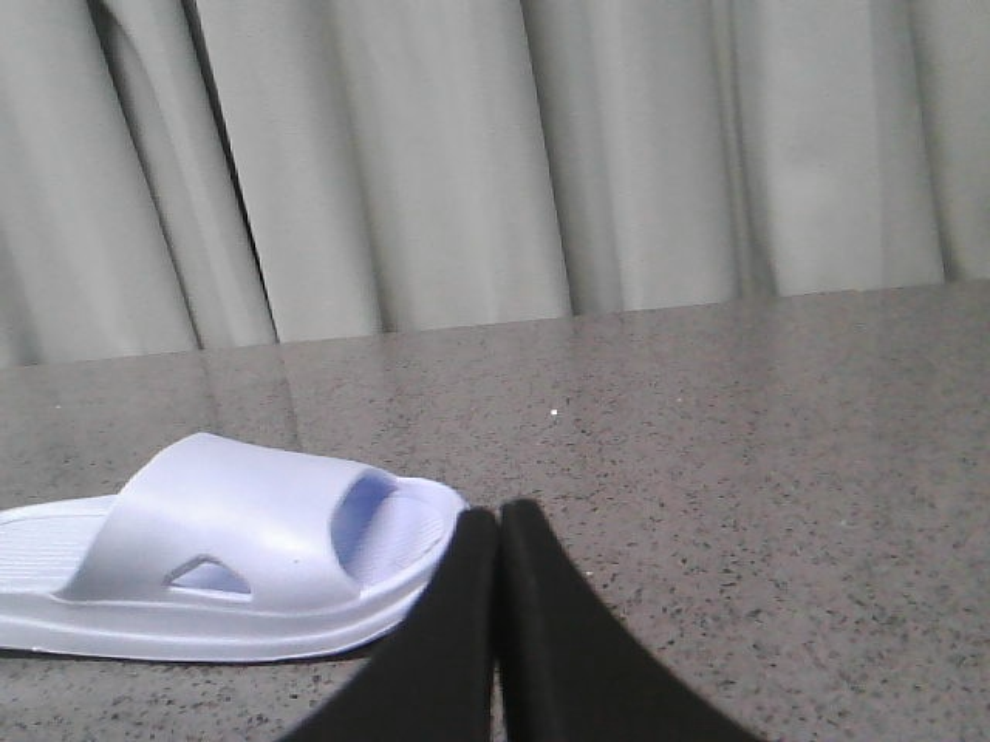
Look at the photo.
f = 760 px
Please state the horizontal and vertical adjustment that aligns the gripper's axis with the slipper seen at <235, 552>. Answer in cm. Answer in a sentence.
The sideways and vertical offset from the gripper's axis to the slipper seen at <235, 552> is 9.1 cm to the left and 8.7 cm down.
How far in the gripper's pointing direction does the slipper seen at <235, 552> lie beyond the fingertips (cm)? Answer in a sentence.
Along the gripper's pointing direction, the slipper seen at <235, 552> lies ahead of the fingertips by 12.7 cm.
